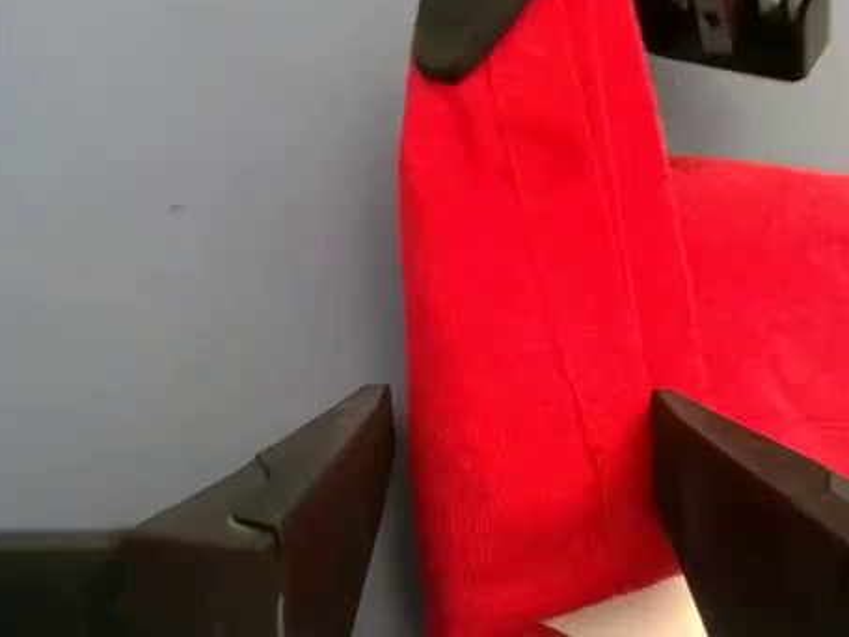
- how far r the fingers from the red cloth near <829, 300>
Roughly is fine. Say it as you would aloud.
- nine centimetres
